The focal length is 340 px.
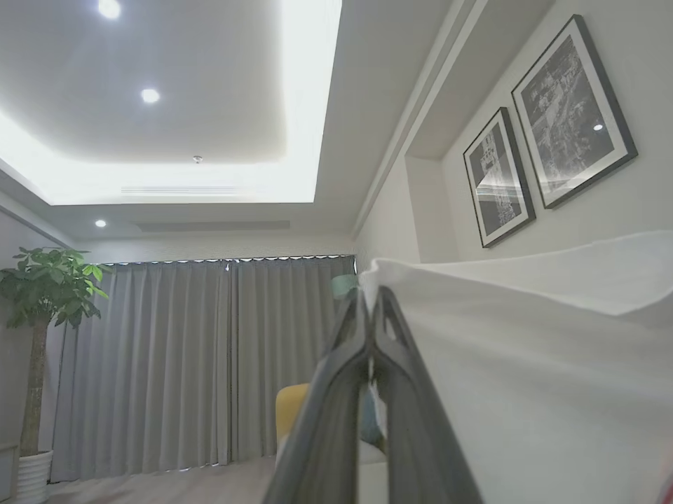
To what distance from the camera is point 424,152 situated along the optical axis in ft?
7.804

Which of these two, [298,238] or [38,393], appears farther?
[298,238]

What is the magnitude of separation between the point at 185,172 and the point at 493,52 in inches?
101.90

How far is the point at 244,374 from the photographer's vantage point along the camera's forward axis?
359.1 centimetres

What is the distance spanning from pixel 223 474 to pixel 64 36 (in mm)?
3259

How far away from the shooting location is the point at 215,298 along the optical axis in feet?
12.527

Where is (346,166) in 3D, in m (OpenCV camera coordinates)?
(0.090, -0.717, 2.904)

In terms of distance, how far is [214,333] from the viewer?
145.23 inches

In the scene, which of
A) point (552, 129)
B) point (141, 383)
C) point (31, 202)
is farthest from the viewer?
point (141, 383)

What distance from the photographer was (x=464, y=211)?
2.124m

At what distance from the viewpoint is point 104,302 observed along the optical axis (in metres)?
3.678

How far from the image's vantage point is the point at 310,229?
399.1 centimetres

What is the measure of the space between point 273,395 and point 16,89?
10.236 ft

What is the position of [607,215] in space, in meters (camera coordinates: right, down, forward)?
(0.975, -0.133, 1.141)

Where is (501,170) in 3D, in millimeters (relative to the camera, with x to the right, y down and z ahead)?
(849, -423, 1708)

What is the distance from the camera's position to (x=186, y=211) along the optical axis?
343.8cm

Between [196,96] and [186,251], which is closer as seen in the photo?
[196,96]

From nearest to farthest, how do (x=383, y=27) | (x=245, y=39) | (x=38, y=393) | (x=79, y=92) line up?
1. (x=383, y=27)
2. (x=245, y=39)
3. (x=79, y=92)
4. (x=38, y=393)

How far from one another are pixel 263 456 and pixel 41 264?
8.408 ft

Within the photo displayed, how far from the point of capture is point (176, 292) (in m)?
3.797

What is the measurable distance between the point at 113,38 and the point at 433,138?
1.903 meters

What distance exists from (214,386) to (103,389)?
1033 millimetres
